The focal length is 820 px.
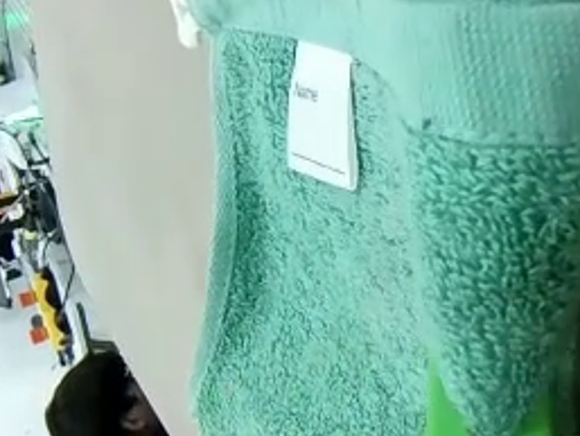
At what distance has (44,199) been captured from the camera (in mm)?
1851

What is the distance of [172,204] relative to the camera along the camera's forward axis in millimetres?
407

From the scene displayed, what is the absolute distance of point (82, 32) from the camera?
1.688ft

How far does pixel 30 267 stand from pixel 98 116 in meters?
1.812

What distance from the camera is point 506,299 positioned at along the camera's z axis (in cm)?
11.6

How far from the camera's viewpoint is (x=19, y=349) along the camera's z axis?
3.999 meters

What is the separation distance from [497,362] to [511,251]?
0.69 inches

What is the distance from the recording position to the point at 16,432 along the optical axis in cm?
364.2

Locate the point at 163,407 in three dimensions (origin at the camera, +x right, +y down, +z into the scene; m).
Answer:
(-0.094, 0.136, 0.580)

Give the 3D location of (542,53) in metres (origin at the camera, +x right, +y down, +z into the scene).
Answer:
(0.034, -0.022, 0.104)

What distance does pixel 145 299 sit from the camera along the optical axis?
0.525 m

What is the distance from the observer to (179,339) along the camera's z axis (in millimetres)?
472

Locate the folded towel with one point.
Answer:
[416,231]
